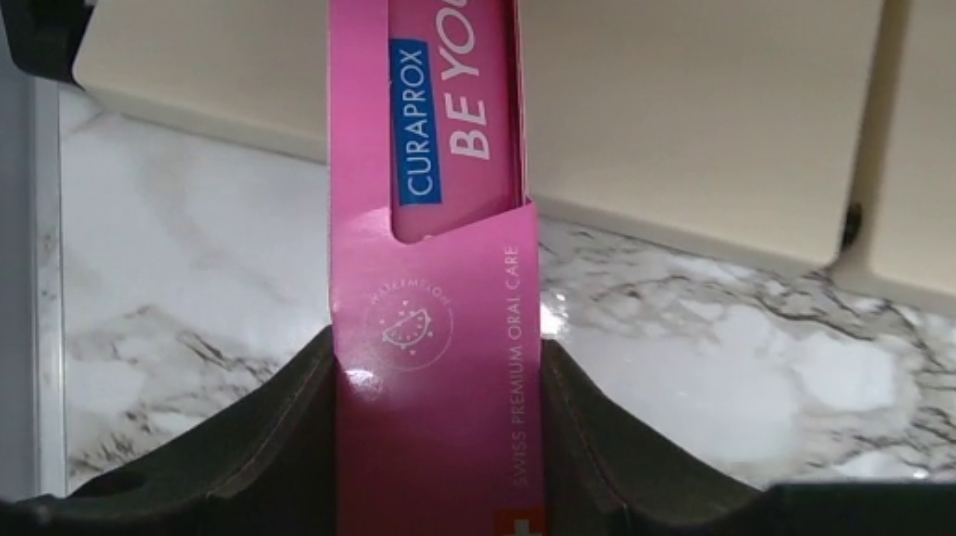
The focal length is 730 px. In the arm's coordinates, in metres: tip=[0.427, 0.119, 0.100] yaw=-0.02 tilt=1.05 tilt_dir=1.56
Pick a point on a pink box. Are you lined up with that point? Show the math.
Pink box: at (435, 286)
Going straight down, the gripper lands at: (449, 354)
Error right in the picture ≈ 0.000 m
Error up in the picture ≈ 0.010 m
Picture right, in the arm's axes = (cos(yaw), sin(yaw)) = (cos(-0.02), sin(-0.02)) = (1.000, -0.020)
Picture up, in the arm's axes = (-sin(yaw), cos(yaw)) = (0.020, 1.000)
Move = error right × picture right + error up × picture up = 0.000 × (1.000, -0.020) + 0.010 × (0.020, 1.000) = (0.000, 0.010) m
New position = tip + move = (0.427, 0.119) + (0.000, 0.010) = (0.427, 0.129) m
Length of the move = √(0.000² + 0.010²) = 0.010 m
Lined up (within 0.02 m)? 0.010 < 0.02, so yes
